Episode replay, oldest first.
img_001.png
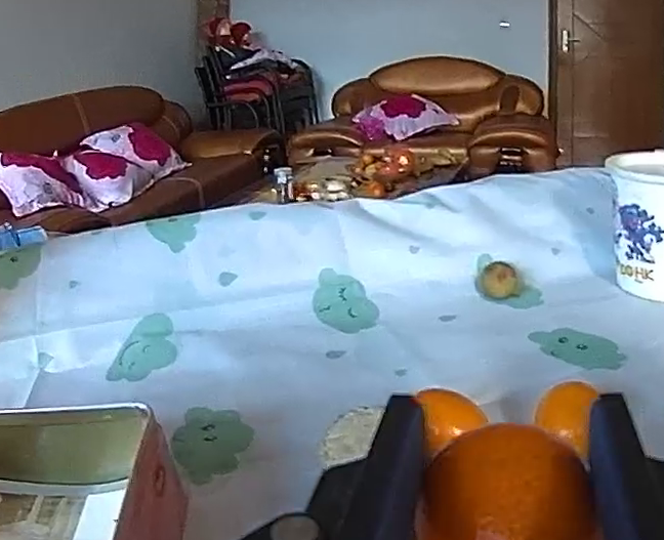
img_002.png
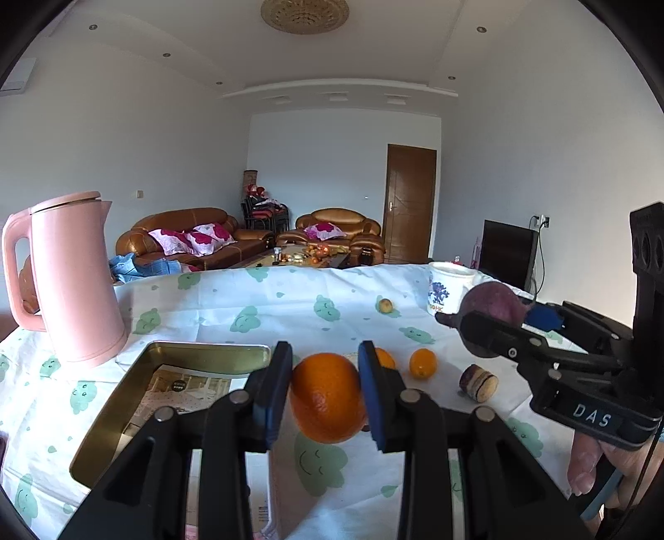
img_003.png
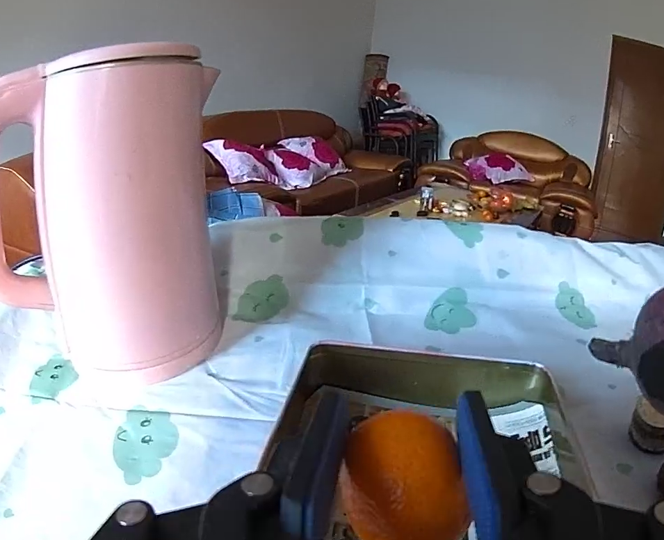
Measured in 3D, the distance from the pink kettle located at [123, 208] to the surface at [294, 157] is 9 ft.
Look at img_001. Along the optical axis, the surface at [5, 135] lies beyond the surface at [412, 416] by 8 ft.
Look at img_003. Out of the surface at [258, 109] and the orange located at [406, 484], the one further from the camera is the surface at [258, 109].
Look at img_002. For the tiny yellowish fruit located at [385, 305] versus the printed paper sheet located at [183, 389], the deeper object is the tiny yellowish fruit.
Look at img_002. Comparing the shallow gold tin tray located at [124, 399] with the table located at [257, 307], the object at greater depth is the table.
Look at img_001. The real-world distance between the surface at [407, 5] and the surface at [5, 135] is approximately 9 ft.
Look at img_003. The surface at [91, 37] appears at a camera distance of 6 ft.
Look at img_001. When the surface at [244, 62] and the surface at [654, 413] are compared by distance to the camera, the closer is the surface at [654, 413].
